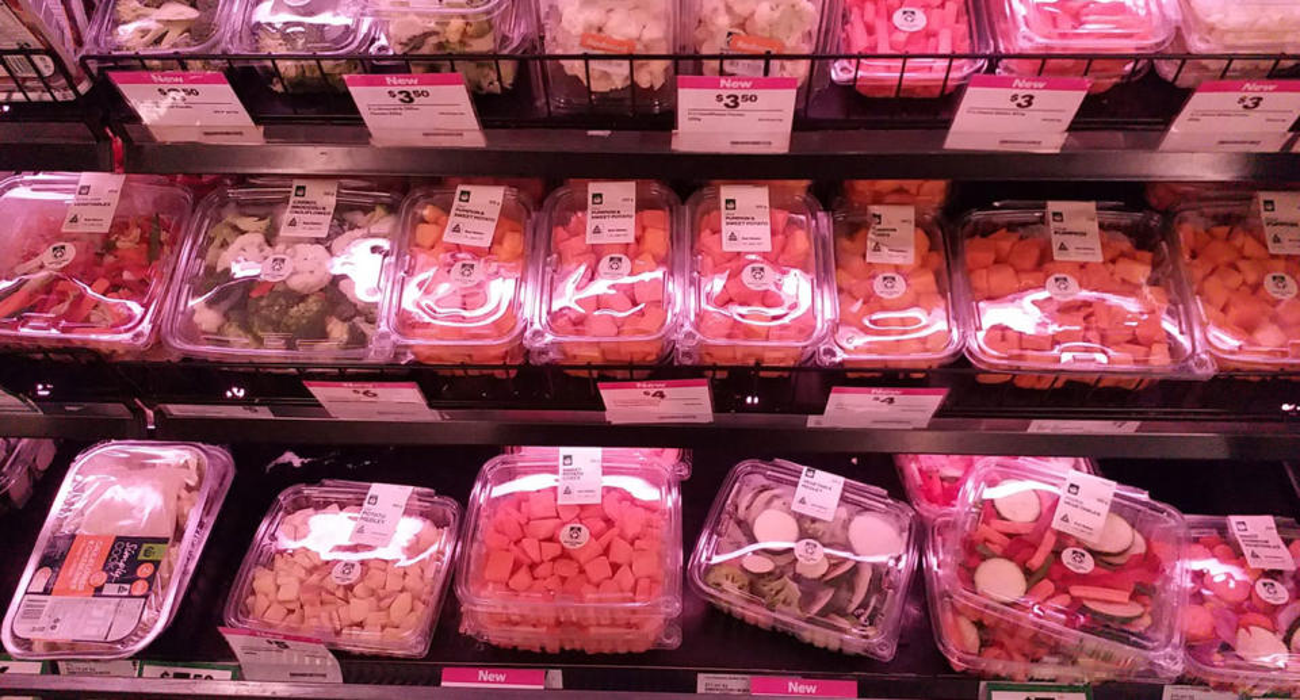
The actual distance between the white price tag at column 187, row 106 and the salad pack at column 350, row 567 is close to 437 mm.
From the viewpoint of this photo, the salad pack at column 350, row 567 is 1060 mm away.
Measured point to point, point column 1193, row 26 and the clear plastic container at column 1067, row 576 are 459 mm apart.
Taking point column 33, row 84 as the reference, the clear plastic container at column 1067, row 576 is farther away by 197 mm.
